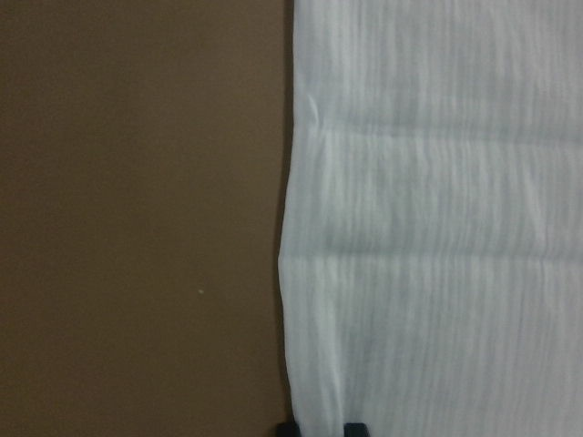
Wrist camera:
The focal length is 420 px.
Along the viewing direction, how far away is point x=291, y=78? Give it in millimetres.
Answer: I'd say 146 mm.
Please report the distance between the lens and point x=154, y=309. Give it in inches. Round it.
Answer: Its depth is about 6 in.
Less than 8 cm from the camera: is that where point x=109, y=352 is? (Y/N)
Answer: N.
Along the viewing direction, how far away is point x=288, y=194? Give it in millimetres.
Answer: The depth is 147 mm.
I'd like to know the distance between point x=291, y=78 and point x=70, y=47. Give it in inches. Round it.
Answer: Around 3 in, point to point.
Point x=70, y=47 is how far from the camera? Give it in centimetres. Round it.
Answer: Estimated at 14 cm.
